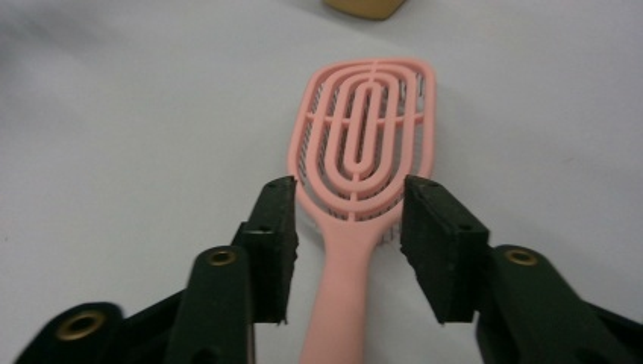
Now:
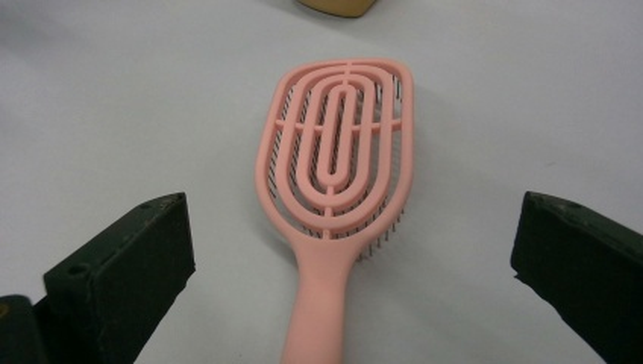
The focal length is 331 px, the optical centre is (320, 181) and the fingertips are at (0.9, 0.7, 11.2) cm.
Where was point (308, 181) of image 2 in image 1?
[336, 169]
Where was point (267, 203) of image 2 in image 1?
[298, 190]
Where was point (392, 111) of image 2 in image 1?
[414, 106]
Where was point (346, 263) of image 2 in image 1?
[369, 243]
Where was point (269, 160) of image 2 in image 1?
[299, 150]
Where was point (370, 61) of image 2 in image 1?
[395, 60]
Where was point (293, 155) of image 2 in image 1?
[321, 146]
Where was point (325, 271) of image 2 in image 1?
[349, 250]
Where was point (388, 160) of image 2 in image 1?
[411, 151]
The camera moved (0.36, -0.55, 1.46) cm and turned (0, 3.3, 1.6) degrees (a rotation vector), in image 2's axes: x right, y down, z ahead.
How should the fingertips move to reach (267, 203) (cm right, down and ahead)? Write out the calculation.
Same point in image 1: (298, 190)
Lens distortion: small
Corrected for the turn = (298, 190) rotated by (0, -3.3, -1.6) degrees = (279, 191)
Shift in x = 279 - 267 = 12 px
Pixels from centre = 279 - 320 = -41 px
Depth = (focal length * move right - pixels from centre * move ahead) / shift = (331 * 0.36 - (-41) * 1.46) / 12 = (119.16 - (-59.86)) / 12 = 179.02 / 12 = 14.9 cm
Right of the camera = (x - centre x) * depth / focal length = (267 - 320) * 14.9 / 331 = -2.4 cm
Down from the camera = (y - centre y) * depth / focal length = (203 - 181) * 14.9 / 331 = 1.0 cm
Offset = (right, down, depth) - fingertips = (-2.4, 1.0, 14.9) - (0.9, 0.7, 11.2) = (-3.3, 0.3, 3.7) cm
Would the fingertips close on that exact spot? no
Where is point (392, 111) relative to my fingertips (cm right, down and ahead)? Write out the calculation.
Same point in image 1: (414, 106)
Lens distortion: small
Corrected for the turn = (414, 106) rotated by (0, -3.3, -1.6) degrees = (392, 105)
Shift in y = 105 - 111 = -6 px, too small to triangulate
Estimated depth: about 15.9 cm
Right of the camera = (x - centre x) * depth / focal length = (392 - 320) * 15.9 / 331 = 3.5 cm
Down from the camera = (y - centre y) * depth / focal length = (111 - 181) * 15.9 / 331 = -3.4 cm
Offset = (right, down, depth) - fingertips = (3.5, -3.4, 15.9) - (0.9, 0.7, 11.2) = (2.6, -4.1, 4.7) cm
Would the fingertips close on that exact spot? no
